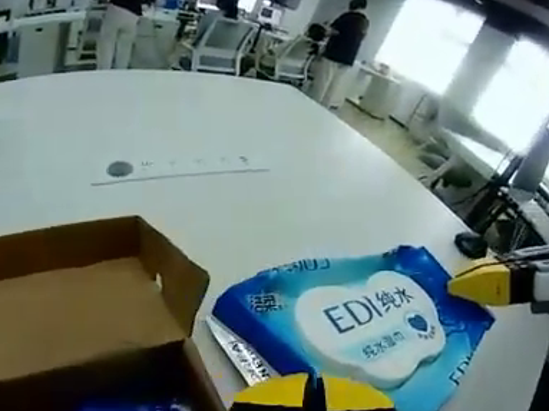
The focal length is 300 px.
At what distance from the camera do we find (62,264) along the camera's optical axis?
0.749 feet

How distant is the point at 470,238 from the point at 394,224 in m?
0.203

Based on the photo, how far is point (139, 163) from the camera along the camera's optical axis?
0.425 m

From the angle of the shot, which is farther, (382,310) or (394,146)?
(394,146)

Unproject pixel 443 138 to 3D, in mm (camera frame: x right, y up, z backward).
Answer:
(1217, 525, -1932)

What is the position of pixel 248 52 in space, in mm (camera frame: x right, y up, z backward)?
(-339, 1737, -3110)

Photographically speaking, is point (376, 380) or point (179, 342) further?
point (179, 342)

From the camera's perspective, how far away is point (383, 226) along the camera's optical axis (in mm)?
489

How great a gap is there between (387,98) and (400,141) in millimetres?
813

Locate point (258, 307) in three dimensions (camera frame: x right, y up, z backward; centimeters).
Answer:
(-0.9, -5.0, -14.4)

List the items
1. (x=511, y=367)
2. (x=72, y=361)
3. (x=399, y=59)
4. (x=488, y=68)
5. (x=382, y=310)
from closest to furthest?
1. (x=72, y=361)
2. (x=382, y=310)
3. (x=511, y=367)
4. (x=488, y=68)
5. (x=399, y=59)

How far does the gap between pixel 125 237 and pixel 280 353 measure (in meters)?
0.202

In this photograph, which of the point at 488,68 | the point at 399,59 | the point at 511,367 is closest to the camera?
the point at 511,367

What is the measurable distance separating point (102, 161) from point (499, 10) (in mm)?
5047

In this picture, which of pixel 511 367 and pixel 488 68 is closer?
pixel 511 367

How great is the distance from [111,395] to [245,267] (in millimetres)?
212

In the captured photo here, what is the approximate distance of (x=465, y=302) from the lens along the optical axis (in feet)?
0.589

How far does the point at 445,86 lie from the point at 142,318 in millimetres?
4714

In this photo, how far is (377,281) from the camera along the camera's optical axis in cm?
18.4

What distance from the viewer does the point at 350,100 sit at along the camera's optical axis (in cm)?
432.6

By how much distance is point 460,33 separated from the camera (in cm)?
335.9

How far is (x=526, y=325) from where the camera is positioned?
1.265 ft

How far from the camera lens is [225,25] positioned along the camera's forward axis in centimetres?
210.6
